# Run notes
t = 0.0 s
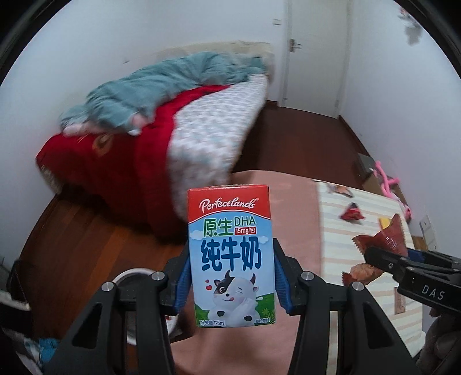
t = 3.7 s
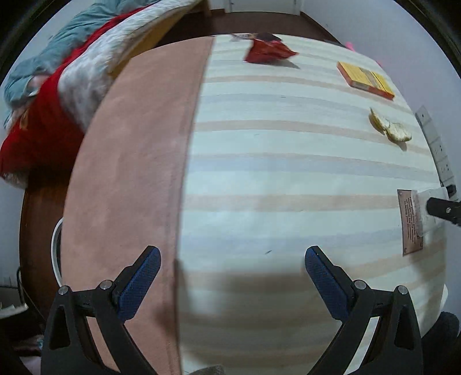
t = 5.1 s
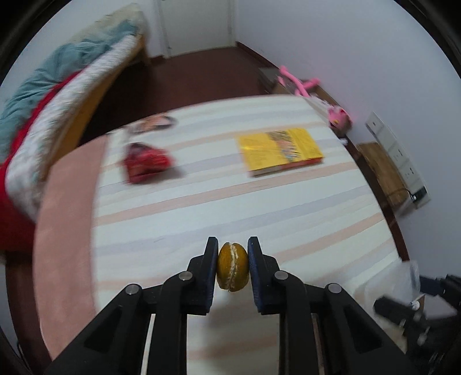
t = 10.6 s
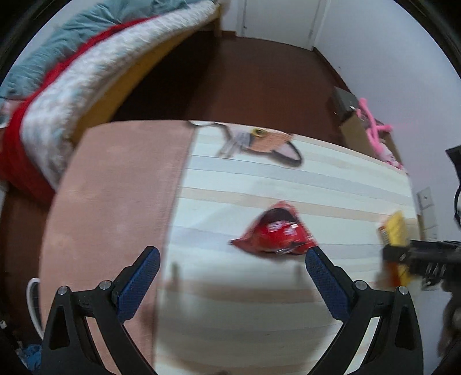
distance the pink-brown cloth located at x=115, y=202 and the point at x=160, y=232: Roughly 6.3 cm
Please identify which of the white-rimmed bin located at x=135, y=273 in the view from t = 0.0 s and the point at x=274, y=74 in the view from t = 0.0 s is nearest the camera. The white-rimmed bin located at x=135, y=273 in the view from t = 0.0 s
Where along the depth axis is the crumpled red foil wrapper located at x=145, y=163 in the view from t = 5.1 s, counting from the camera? Roughly 17.7 cm
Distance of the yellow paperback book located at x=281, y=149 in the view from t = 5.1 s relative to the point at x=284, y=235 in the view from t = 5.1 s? Roughly 10.0 cm
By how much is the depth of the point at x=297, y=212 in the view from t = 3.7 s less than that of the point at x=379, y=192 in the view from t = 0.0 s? 66.5 cm
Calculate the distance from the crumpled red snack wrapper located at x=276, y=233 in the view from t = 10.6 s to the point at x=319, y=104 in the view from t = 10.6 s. Roughly 113.9 cm
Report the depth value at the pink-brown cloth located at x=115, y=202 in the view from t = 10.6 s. Roughly 15.6 cm
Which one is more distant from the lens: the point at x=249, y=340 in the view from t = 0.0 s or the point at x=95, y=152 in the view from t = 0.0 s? The point at x=95, y=152 in the view from t = 0.0 s
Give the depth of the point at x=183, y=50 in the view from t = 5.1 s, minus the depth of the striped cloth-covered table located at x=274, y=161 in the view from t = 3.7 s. 137.5 cm
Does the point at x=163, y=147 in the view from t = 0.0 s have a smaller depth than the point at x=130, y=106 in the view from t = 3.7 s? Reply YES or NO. NO
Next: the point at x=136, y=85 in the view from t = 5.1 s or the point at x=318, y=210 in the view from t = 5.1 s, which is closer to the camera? The point at x=318, y=210 in the view from t = 5.1 s
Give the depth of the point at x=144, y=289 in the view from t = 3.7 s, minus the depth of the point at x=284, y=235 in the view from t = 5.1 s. -8.3 cm
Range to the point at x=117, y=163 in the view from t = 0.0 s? Roughly 56.5 cm
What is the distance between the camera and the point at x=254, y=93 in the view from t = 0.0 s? Roughly 106.8 cm
